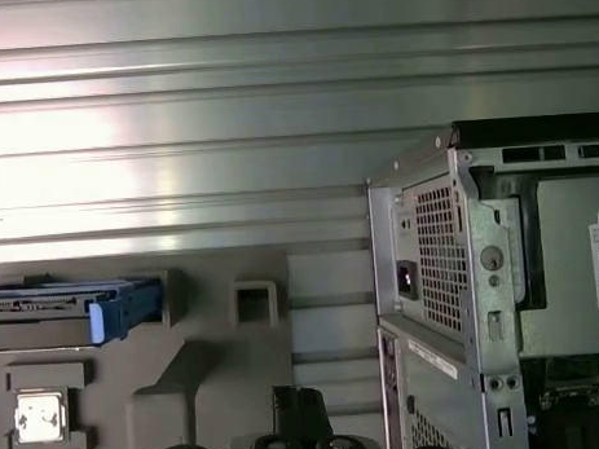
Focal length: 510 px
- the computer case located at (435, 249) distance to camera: 287mm
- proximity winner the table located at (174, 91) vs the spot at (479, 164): the spot at (479, 164)
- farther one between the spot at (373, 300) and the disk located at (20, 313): the spot at (373, 300)
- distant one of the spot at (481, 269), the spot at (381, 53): the spot at (381, 53)
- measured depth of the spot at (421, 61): 389mm
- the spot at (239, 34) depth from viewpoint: 378mm
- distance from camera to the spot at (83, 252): 363mm
